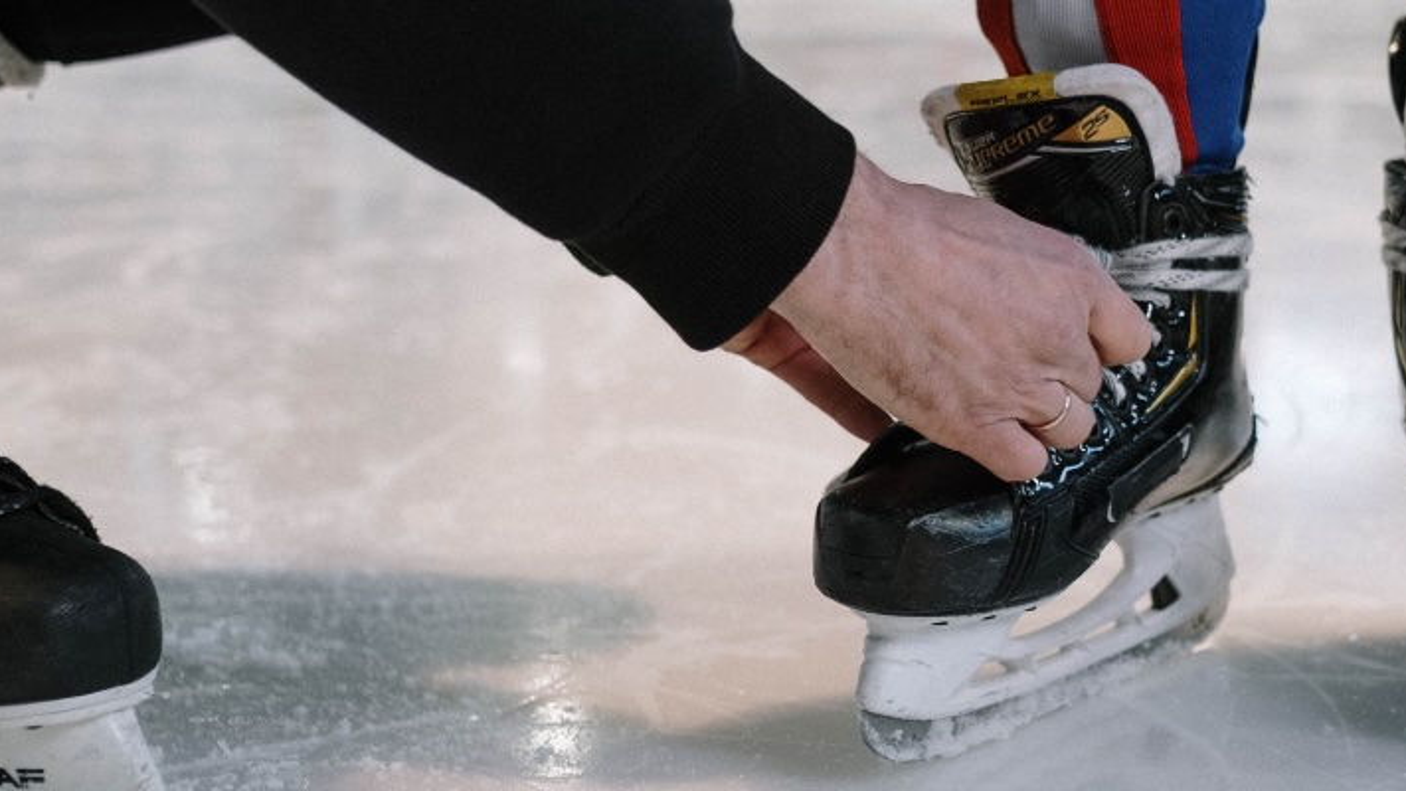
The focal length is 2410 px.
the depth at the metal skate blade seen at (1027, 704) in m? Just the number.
0.921
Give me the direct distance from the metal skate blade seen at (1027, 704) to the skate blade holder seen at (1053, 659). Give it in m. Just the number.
0.033
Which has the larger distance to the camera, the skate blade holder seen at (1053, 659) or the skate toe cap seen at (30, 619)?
skate blade holder
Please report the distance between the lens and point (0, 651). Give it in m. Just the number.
0.772
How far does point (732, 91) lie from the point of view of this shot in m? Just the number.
0.719
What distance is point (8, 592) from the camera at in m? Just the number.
0.778
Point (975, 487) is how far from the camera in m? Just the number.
0.862
